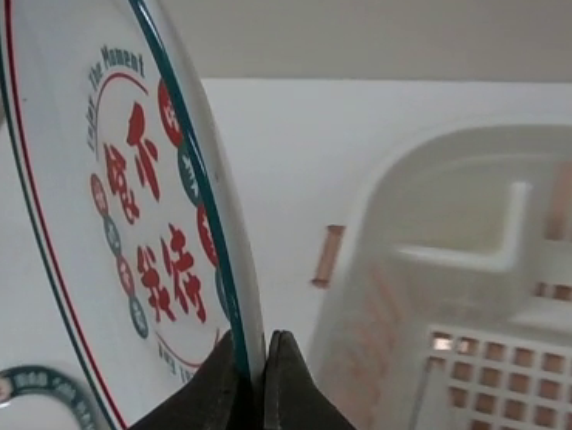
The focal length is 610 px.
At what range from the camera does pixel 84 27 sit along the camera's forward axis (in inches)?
7.32

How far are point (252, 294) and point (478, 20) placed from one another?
0.522 metres

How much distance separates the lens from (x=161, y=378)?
223mm

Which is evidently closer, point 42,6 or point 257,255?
point 42,6

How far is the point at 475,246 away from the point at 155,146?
0.333 metres

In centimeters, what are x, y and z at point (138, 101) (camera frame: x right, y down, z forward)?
(-4.2, -3.2, 17.6)

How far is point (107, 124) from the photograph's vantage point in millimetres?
201

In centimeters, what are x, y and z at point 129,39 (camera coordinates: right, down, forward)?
(-4.2, -4.7, 16.7)

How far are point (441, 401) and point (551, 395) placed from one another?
8.2cm

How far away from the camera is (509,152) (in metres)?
0.421

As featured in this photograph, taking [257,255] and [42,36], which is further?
[257,255]

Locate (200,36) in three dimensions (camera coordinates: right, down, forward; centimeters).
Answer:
(-9.6, -19.8, 69.6)

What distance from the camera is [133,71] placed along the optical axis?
0.565 feet

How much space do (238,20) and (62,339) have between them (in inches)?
15.01

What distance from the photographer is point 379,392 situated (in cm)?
46.3

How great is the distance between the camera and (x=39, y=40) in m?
0.210

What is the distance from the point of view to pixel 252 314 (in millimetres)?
123

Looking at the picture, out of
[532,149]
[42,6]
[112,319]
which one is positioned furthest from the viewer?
[532,149]

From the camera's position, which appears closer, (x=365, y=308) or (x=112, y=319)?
(x=112, y=319)

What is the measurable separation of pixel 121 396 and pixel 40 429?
15.31 inches

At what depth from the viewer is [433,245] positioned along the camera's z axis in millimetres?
453

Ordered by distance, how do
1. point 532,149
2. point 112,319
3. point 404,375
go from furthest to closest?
point 404,375 > point 532,149 > point 112,319

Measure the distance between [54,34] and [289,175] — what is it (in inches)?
17.68
